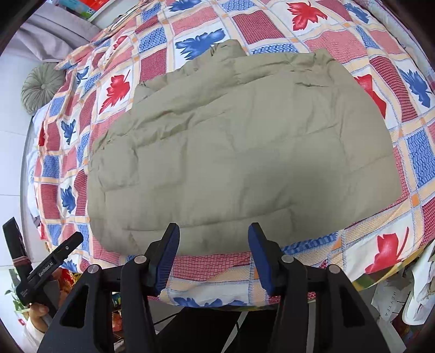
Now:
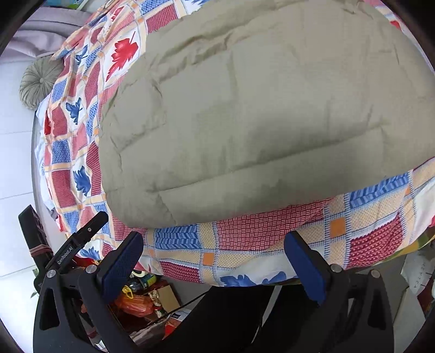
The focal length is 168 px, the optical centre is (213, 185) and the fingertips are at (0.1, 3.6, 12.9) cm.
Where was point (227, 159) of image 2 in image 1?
[173, 220]
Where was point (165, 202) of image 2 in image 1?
[135, 239]
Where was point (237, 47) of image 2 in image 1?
[193, 131]
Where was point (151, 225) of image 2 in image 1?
[124, 252]
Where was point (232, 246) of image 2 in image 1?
[181, 275]
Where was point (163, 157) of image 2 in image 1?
[135, 207]
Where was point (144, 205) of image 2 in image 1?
[120, 237]
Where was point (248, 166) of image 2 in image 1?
[186, 227]
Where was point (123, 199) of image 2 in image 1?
[105, 229]
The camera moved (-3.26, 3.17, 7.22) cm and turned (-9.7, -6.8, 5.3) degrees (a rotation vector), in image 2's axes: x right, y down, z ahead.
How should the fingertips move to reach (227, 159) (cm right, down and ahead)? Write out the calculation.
In image 1: (173, 220)
Lens distortion: small
Corrected for the turn = (173, 220) rotated by (9.7, 6.8, -5.3) degrees = (196, 193)
Parallax in y = 193 - 159 = 34 px
Pixels from centre = 193 - 185 = 8 px
Depth = (focal length × move down - pixels from centre × move ahead) / parallax = (168 × 3.17 - 8 × 7.22) / 34 = (532.56 - 57.76) / 34 = 474.8 / 34 = 14.0 cm
Right of the camera = (x - centre x) × depth / focal length = (227 - 213) × 14.0 / 168 = 1.2 cm
Down from the camera = (y - centre y) × depth / focal length = (159 - 185) × 14.0 / 168 = -2.2 cm
Offset = (right, down, depth) - fingertips = (1.2, -2.2, 14.0) - (0.1, 3.6, 12.9) = (1.1, -5.8, 1.1) cm
Between the fingers? no
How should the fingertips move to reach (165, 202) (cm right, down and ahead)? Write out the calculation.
In image 1: (135, 239)
Lens distortion: too large to triangulate
Depth ≈ 18.0 cm
Right of the camera ≈ -5.3 cm
Down from the camera ≈ 1.9 cm
Offset = (right, down, depth) - fingertips = (-5.3, 1.9, 18.0) - (0.1, 3.6, 12.9) = (-5.4, -1.7, 5.1) cm
Between the fingers? no
